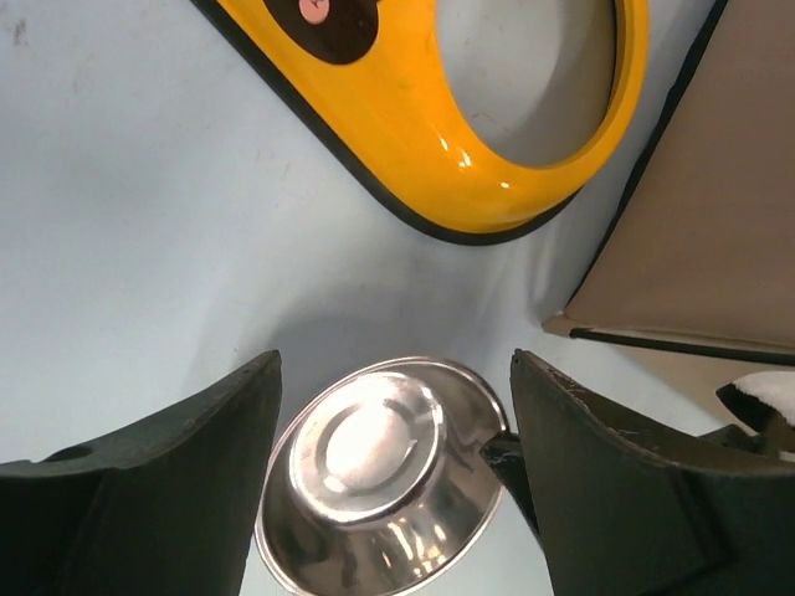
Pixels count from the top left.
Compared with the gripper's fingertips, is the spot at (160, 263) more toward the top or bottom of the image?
top
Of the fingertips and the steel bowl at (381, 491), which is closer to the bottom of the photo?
the steel bowl at (381, 491)
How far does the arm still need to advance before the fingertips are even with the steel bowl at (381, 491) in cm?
0.9 cm
